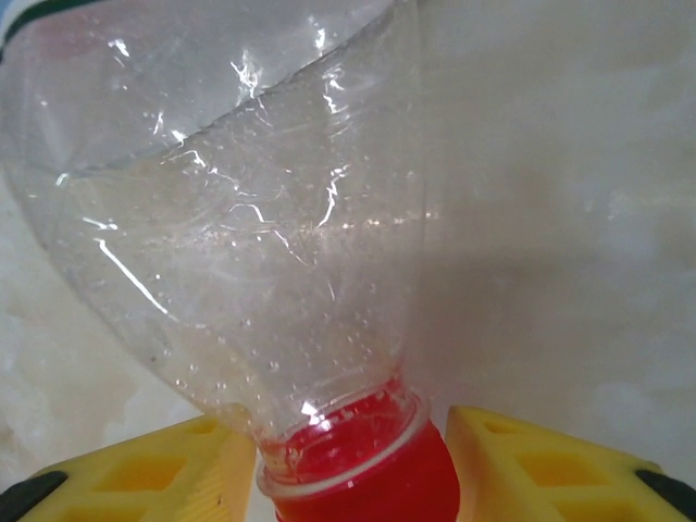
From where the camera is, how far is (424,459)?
0.270 feet

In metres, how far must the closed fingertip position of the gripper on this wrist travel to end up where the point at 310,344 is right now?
0.020

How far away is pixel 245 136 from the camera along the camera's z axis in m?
0.094

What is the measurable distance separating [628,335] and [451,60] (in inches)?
2.53

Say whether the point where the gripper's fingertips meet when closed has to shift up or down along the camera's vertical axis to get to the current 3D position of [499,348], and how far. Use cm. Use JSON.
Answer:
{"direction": "up", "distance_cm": 1.7}

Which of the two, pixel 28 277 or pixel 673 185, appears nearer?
pixel 673 185

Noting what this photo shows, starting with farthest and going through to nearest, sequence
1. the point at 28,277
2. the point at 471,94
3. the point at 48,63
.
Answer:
1. the point at 28,277
2. the point at 48,63
3. the point at 471,94

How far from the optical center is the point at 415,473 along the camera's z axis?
0.265 feet

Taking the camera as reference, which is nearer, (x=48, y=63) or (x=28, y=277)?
(x=48, y=63)

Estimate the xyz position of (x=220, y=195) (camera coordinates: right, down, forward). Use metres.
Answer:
(-0.029, -0.016, 0.098)

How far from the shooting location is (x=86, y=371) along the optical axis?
133mm

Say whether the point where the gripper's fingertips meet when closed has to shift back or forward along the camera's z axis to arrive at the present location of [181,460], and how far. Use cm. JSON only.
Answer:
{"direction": "back", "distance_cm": 2.4}

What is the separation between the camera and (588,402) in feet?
0.295

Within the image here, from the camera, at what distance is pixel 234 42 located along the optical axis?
91 millimetres

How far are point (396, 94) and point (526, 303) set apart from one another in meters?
0.051

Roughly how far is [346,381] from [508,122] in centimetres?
6.2

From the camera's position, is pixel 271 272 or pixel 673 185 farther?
pixel 271 272

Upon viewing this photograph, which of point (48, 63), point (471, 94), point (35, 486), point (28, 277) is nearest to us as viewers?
point (35, 486)

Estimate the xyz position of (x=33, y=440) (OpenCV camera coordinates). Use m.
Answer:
(-0.112, 0.062, 0.150)

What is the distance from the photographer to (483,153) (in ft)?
0.275

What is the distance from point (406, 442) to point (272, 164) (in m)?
0.063

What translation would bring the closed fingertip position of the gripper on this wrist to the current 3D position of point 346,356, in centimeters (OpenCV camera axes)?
(-0.1, -1.5, 0.4)

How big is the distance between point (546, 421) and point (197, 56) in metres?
0.111

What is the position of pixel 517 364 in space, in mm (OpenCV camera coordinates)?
(37, 22, 92)

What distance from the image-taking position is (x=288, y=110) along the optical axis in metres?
0.091

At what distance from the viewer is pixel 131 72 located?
9.8 cm
